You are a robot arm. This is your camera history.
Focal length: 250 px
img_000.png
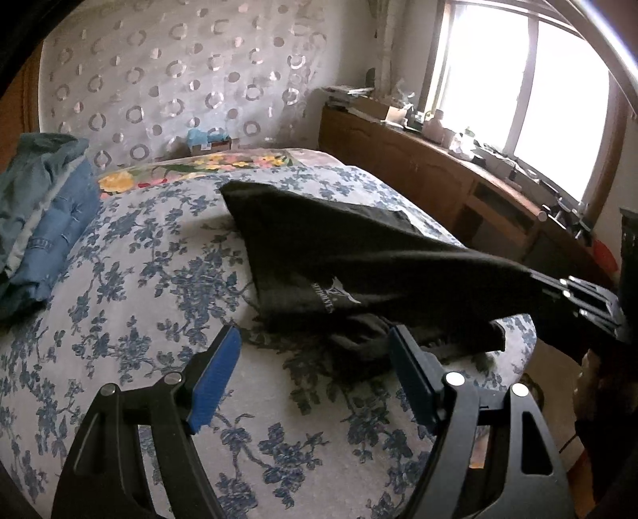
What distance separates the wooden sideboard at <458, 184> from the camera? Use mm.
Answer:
1079
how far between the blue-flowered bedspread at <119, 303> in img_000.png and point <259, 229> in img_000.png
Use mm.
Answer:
157
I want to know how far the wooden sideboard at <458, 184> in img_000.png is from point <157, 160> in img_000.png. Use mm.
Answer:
2052
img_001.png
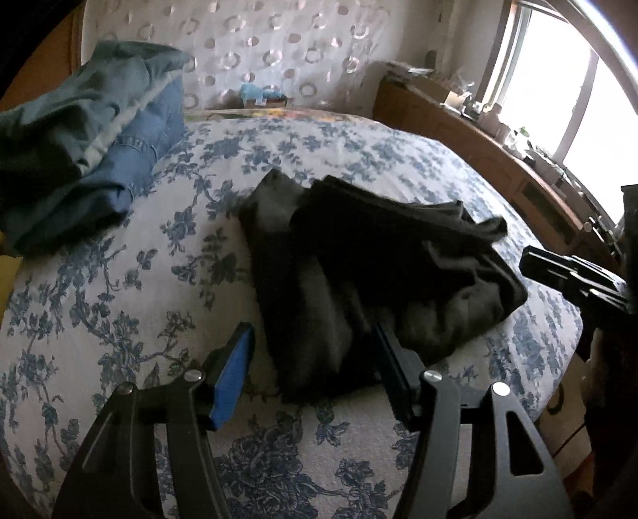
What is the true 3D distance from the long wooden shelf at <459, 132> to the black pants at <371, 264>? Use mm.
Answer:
1571
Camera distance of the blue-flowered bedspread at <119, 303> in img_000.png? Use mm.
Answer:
170
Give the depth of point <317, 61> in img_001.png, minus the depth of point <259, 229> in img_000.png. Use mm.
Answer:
1121
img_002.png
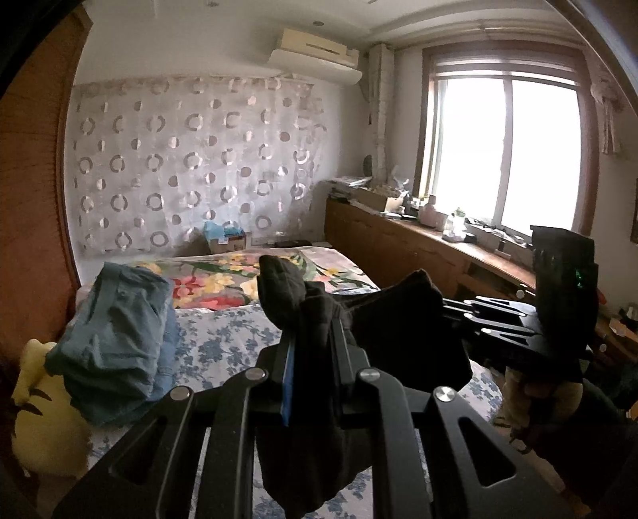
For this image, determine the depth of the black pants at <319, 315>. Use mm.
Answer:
113
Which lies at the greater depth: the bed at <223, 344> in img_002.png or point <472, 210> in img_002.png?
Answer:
point <472, 210> in img_002.png
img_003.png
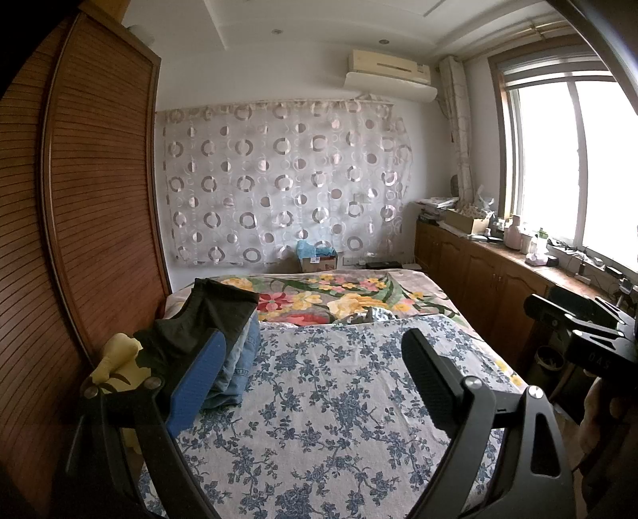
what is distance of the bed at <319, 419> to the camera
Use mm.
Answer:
334
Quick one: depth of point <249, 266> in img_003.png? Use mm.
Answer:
2167
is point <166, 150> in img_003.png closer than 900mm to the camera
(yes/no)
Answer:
no
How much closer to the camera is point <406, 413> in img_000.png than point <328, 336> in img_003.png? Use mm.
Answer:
396
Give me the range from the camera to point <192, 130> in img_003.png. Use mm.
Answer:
1705
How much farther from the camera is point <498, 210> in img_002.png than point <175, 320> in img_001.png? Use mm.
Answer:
1198
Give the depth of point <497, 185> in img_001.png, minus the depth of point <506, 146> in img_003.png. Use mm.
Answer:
-277
